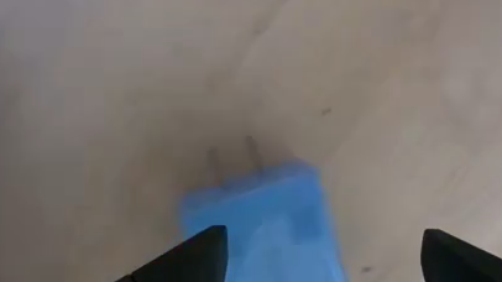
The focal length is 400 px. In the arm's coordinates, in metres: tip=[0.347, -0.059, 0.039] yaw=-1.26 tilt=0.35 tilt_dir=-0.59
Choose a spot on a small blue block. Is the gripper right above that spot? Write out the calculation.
Small blue block: pixel (271, 256)
Going straight down, the gripper lands at: (302, 228)
Gap right in the picture ~ -0.010 m
Gap up in the picture ~ -0.008 m
Picture right, in the arm's axes = (cos(yaw), sin(yaw)) = (cos(-1.26), sin(-1.26)) = (0.306, -0.952)
Picture up, in the arm's axes = (-sin(yaw), cos(yaw)) = (0.952, 0.306)
Move = gap right * picture right + gap up * picture up = -0.010 * (0.306, -0.952) + (-0.008) * (0.952, 0.306) = (-0.011, 0.007) m
New position = tip + move = (0.347, -0.059) + (-0.011, 0.007) = (0.336, -0.052) m
Distance to move = sqrt((-0.011)**2 + 0.007**2) = 0.013 m
Lined up (within 0.02 m)? 0.013 < 0.02, so yes
